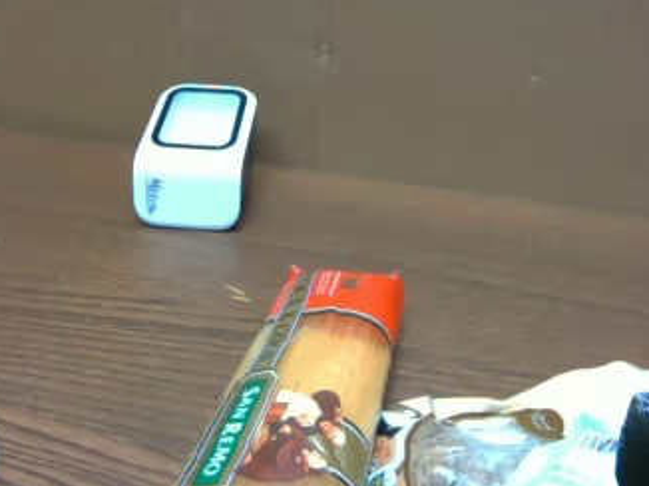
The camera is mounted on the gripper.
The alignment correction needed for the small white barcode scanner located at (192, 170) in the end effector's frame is 92mm left and 130mm down.
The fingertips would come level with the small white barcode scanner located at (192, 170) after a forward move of 408mm.
